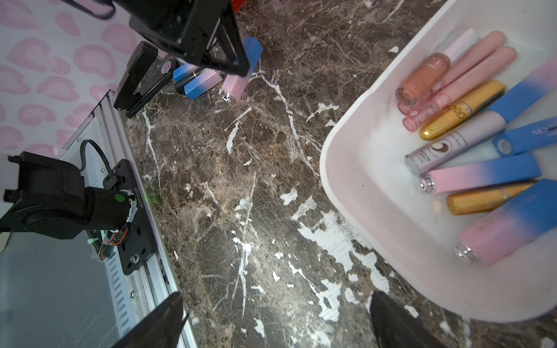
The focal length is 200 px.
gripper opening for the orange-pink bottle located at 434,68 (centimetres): 2.1
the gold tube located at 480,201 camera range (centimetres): 16.7
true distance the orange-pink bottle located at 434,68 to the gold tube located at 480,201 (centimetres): 11.8
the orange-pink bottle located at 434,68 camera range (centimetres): 18.3
